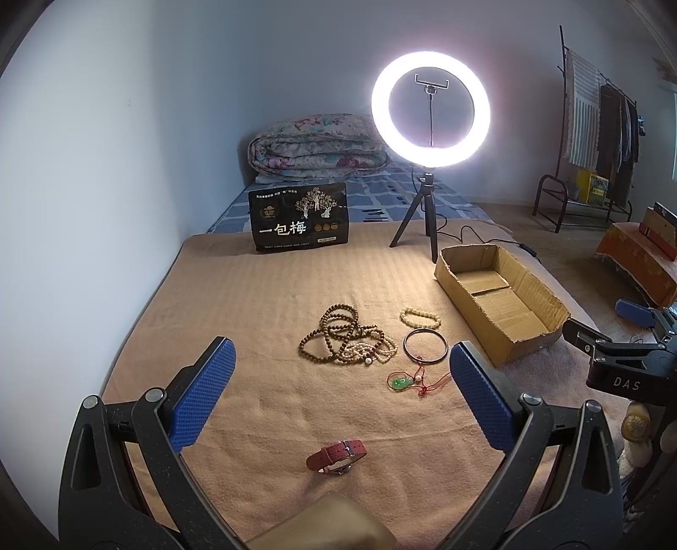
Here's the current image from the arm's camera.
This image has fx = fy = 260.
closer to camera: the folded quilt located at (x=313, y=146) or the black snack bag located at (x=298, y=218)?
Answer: I'd say the black snack bag.
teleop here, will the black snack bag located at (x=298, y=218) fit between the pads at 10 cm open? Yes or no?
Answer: no
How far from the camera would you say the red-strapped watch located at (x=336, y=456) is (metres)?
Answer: That's 0.204 m.
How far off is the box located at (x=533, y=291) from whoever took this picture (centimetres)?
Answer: I'd estimate 40.7 cm.
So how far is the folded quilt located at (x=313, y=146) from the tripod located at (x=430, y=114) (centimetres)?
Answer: 83.5 cm
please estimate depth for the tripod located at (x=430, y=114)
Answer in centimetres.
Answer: Around 44.7 cm.
